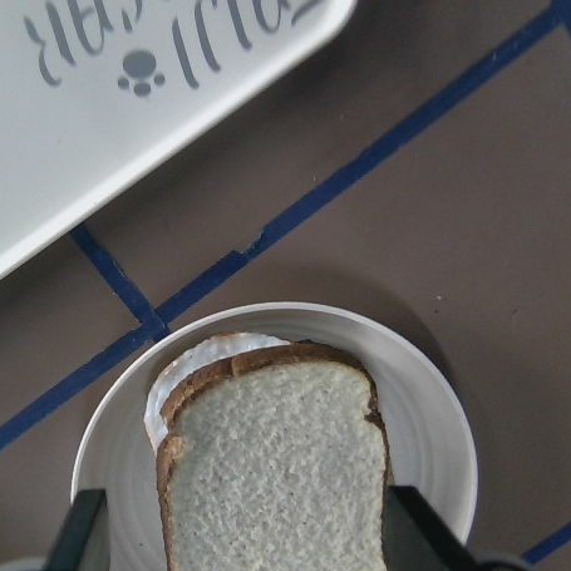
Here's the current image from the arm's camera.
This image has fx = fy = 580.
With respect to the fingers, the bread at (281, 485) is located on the right.
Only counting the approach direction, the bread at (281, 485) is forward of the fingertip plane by 95mm.
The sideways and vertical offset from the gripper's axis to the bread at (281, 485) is 23mm to the right and 32mm down.
